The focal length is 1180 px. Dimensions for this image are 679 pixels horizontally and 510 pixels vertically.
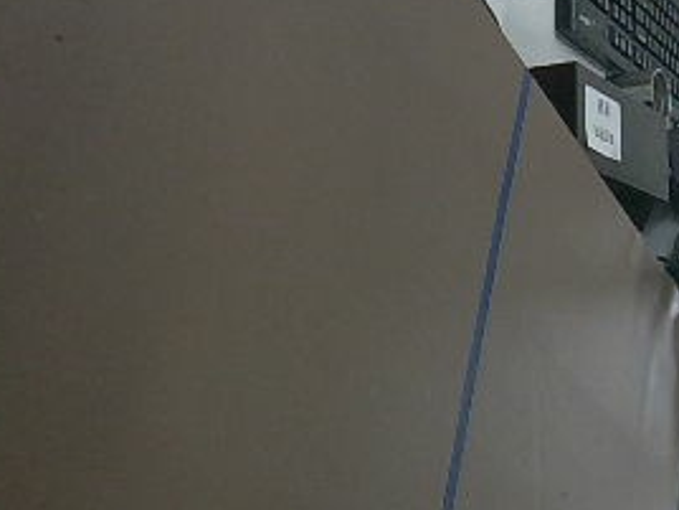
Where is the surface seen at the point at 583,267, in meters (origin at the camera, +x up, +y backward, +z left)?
(-0.008, -0.799, -0.168)

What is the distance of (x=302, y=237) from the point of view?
52.7 centimetres

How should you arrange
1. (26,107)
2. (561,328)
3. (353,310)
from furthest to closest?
(561,328)
(353,310)
(26,107)

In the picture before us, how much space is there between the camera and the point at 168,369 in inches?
17.76

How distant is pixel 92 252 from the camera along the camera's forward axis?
42.4 cm

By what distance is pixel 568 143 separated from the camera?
78.8 centimetres

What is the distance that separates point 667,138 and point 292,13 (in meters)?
0.645

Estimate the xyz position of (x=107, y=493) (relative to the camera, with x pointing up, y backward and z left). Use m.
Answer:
(-0.084, -0.421, 0.081)

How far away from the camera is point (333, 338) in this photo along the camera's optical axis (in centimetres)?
54.3

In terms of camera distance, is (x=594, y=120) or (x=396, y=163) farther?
(x=594, y=120)

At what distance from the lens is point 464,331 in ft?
2.129

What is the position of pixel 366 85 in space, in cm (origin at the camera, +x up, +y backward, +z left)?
(8.2, -57.8, -1.3)

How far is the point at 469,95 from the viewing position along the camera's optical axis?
2.195 ft

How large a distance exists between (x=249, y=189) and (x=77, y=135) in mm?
93

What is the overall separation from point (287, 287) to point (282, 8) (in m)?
0.121

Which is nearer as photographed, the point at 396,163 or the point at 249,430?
the point at 249,430

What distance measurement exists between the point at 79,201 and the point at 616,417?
52.9 cm

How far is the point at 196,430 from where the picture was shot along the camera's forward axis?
0.462 m

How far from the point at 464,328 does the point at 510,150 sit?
0.411 ft

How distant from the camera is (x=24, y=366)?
39.6 cm

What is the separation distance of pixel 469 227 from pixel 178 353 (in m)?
0.250

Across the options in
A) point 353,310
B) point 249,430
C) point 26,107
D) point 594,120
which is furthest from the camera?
point 594,120
